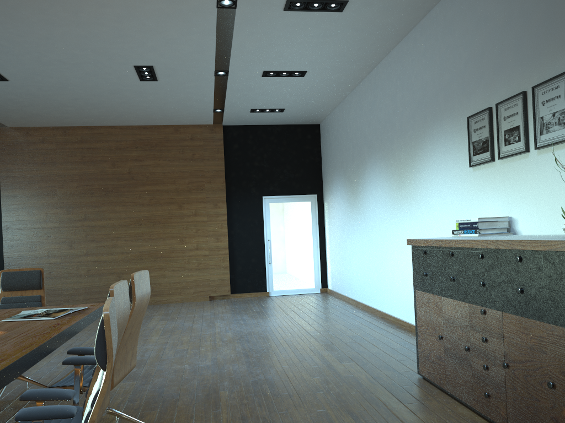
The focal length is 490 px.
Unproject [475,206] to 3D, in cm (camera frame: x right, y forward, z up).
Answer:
(184, 466, 27)

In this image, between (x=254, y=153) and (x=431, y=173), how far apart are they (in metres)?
5.57

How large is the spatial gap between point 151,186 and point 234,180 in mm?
1733

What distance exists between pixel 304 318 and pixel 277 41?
4.04m

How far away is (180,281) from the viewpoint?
10.2 m

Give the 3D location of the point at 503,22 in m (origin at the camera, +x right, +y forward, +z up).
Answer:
(1.86, 4.11, 1.78)

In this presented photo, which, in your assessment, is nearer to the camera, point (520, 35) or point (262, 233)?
point (520, 35)

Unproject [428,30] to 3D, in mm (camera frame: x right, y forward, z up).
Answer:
(1629, 5457, 2276)

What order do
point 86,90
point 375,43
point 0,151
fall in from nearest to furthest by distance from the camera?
point 375,43
point 86,90
point 0,151

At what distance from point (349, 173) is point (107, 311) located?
748 cm

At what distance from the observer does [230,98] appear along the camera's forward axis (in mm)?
8448

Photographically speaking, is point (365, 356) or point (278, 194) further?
point (278, 194)

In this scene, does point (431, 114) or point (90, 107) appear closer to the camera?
point (431, 114)

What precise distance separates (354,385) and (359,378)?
0.64 feet

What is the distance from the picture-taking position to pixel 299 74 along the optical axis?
24.1 ft

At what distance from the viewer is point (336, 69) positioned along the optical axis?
7.16 meters

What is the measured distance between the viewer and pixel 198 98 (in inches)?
329

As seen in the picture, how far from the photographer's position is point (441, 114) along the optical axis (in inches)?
206

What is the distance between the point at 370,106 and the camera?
24.5 ft

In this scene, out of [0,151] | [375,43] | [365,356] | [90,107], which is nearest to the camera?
[365,356]

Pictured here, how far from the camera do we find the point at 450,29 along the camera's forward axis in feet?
16.3

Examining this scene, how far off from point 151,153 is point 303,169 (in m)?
3.24

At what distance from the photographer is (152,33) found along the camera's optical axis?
5639 millimetres
